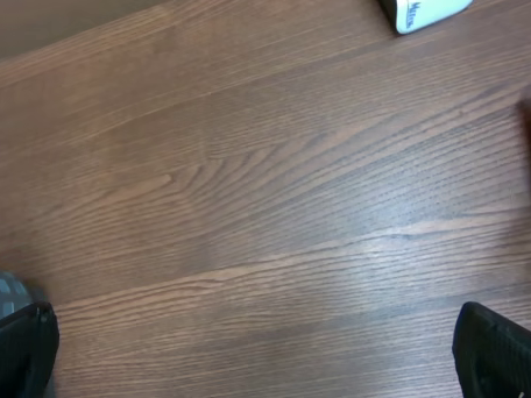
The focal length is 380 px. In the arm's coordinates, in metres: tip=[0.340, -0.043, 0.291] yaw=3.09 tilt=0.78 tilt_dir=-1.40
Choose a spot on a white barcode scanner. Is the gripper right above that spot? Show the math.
White barcode scanner: at (419, 1)
Spot straight below the gripper: (312, 311)
Error right in the picture ≈ 0.124 m
Error up in the picture ≈ 0.309 m
Picture right, in the arm's axes = (cos(yaw), sin(yaw)) = (cos(3.09), sin(3.09)) = (-0.999, 0.052)
Picture up, in the arm's axes = (-sin(yaw), cos(yaw)) = (-0.052, -0.999)
Move = error right × picture right + error up × picture up = 0.124 × (-0.999, 0.052) + 0.309 × (-0.052, -0.999) = (-0.140, -0.302) m
Goal = tip + move = (0.340, -0.043) + (-0.140, -0.302) = (0.200, -0.345) m
Distance to move = √((-0.140)² + (-0.302)²) = 0.333 m
Lined up (within 0.02 m)? 0.333 ≥ 0.02, so no
